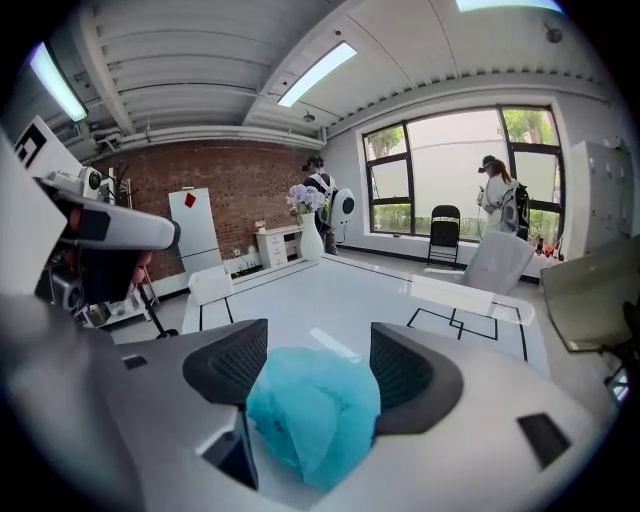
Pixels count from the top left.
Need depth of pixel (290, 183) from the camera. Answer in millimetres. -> 3069 millimetres
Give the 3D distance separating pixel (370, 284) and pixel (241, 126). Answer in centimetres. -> 315.3 centimetres
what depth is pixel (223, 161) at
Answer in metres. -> 2.169 metres
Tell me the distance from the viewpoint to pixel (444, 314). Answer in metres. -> 0.238 metres
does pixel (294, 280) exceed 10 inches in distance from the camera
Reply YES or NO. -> YES
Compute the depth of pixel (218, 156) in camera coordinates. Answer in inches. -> 82.5 inches
